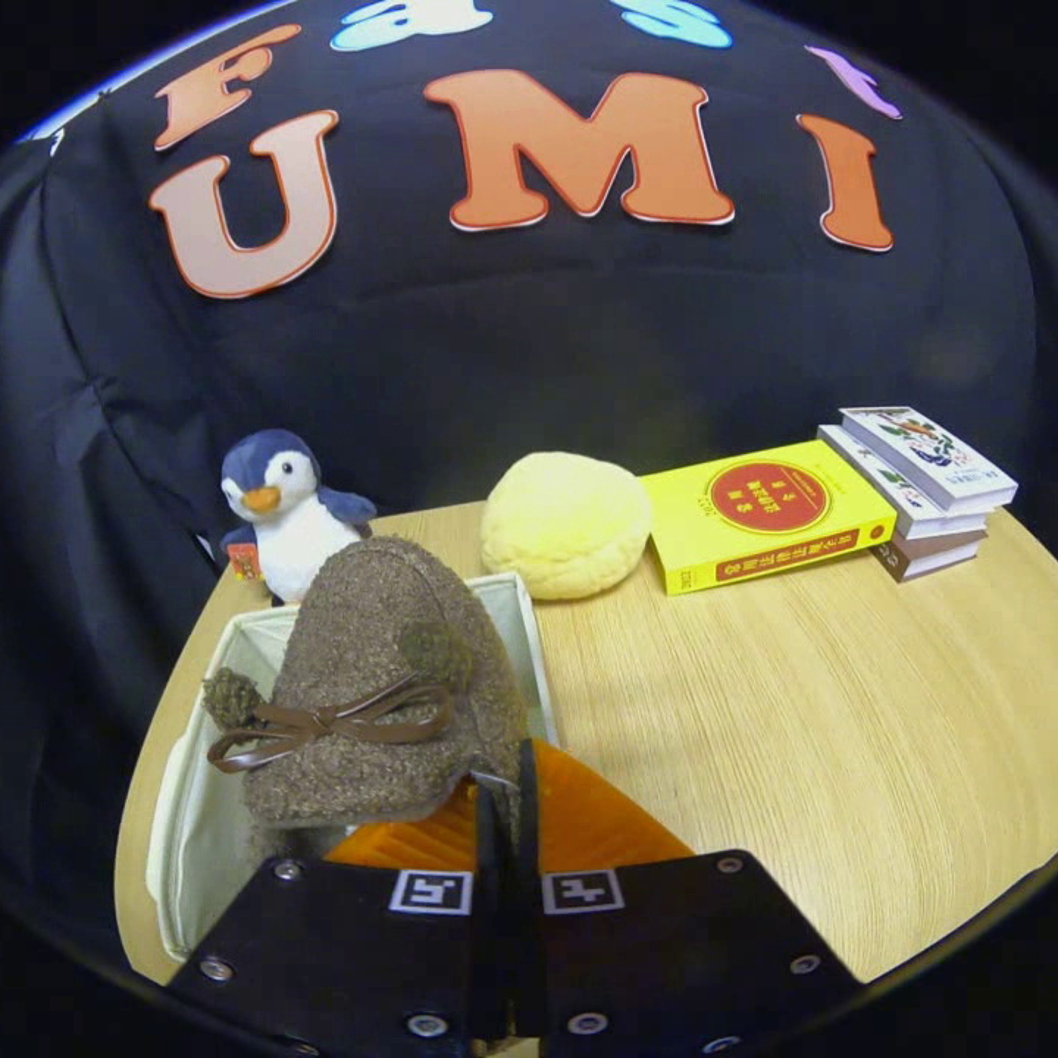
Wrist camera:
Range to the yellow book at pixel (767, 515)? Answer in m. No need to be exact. 0.44 meters
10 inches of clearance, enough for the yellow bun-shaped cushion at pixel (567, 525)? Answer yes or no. Yes
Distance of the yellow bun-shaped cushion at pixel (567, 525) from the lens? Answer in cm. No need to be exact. 41 centimeters
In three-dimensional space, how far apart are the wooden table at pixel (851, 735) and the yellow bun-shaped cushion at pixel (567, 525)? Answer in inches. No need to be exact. 12 inches
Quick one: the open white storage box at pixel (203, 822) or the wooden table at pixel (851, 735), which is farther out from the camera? The wooden table
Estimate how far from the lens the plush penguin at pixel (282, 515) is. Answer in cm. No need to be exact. 44 centimeters
